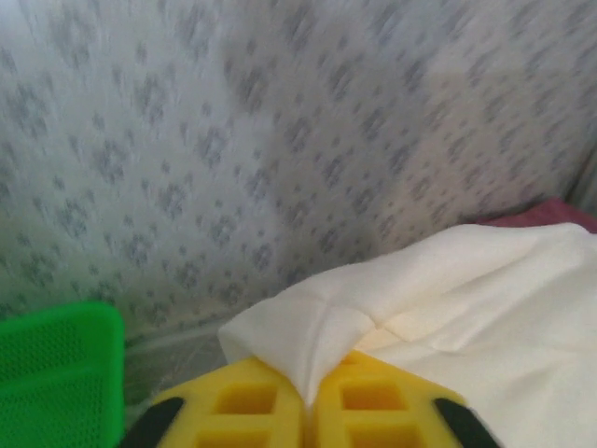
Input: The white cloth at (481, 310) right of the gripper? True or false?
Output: true
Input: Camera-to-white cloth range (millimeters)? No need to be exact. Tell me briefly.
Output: That's 115 millimetres.
